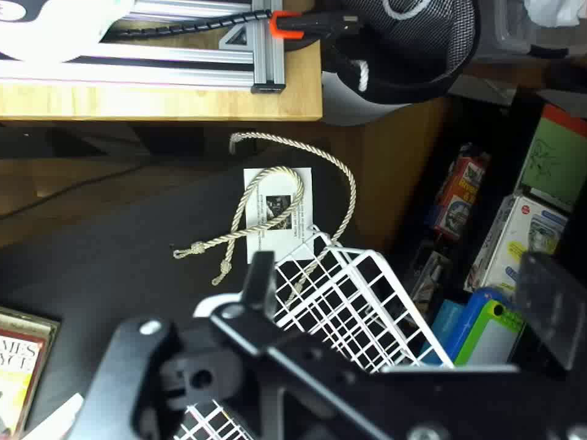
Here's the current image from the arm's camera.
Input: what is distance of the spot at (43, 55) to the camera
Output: around 18.1 in
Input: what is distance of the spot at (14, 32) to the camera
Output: around 15.9 in
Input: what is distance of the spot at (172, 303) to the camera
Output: around 31.9 in
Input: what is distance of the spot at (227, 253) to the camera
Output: around 32.5 in
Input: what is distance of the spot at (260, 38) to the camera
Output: around 20.3 in
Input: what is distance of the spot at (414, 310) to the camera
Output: around 19.7 in
